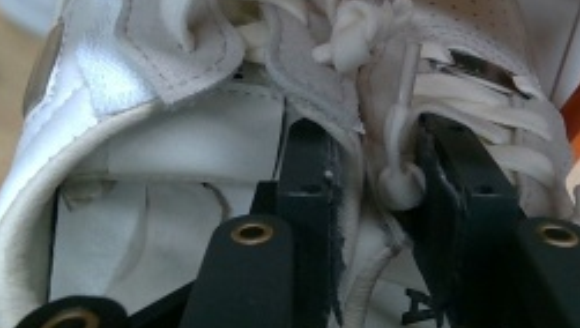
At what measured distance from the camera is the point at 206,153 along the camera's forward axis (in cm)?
10.2

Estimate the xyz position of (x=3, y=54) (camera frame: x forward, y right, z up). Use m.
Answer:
(0.212, -0.116, 0.045)

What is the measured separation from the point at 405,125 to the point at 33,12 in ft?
0.568

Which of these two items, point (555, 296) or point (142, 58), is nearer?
point (555, 296)

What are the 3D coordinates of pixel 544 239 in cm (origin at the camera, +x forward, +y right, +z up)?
(7.0, 3.7, -1.1)

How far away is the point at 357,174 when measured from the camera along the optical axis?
0.095 metres

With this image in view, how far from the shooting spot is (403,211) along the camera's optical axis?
0.313ft

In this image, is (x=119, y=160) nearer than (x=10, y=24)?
Yes

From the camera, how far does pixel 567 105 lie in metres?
0.195

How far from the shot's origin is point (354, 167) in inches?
3.75

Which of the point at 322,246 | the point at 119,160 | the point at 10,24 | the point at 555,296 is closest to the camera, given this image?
the point at 555,296

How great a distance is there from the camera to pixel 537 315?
0.062m

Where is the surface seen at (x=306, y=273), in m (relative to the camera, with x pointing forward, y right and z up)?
(0.080, 0.003, -0.017)

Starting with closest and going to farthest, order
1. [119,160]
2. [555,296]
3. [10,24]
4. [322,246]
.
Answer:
[555,296] → [322,246] → [119,160] → [10,24]

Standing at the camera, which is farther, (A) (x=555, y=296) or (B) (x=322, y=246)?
(B) (x=322, y=246)

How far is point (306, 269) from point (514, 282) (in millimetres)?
31

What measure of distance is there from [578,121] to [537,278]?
0.141 metres

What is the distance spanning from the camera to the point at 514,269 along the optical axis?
7.1 cm

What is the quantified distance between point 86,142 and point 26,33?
153 mm

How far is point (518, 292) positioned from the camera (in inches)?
2.74

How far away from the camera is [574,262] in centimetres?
6.5

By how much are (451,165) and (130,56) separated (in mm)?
58

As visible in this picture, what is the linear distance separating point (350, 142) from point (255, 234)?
2.9 centimetres
